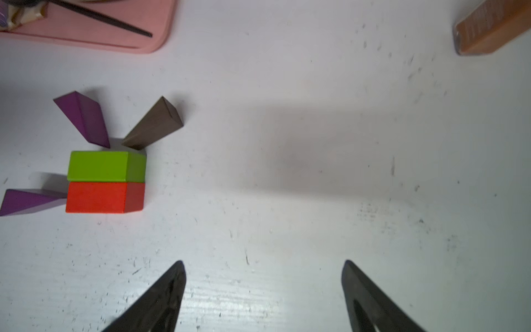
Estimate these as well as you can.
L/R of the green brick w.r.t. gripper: left
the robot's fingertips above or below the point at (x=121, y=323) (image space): above
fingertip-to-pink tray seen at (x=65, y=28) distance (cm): 36.9
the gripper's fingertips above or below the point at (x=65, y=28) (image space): below
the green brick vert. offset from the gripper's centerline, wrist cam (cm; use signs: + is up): 0.1
